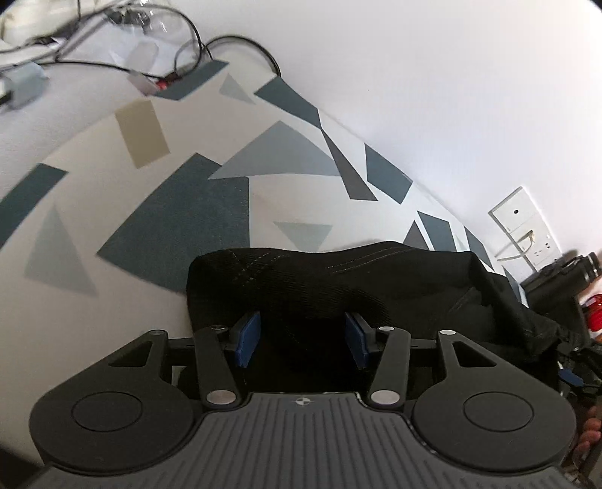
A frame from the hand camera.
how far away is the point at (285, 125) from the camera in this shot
12.2 in.
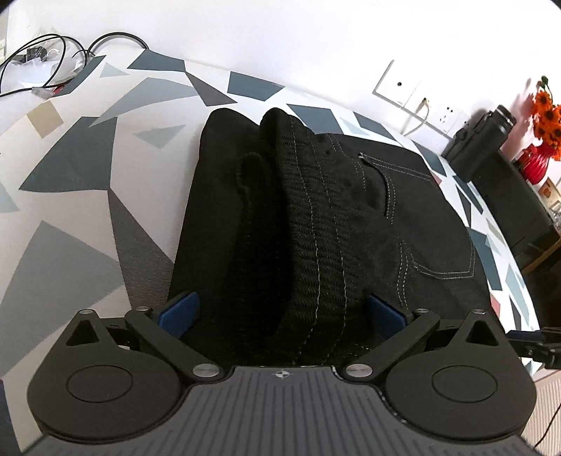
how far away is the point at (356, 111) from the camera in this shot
19.9 in.
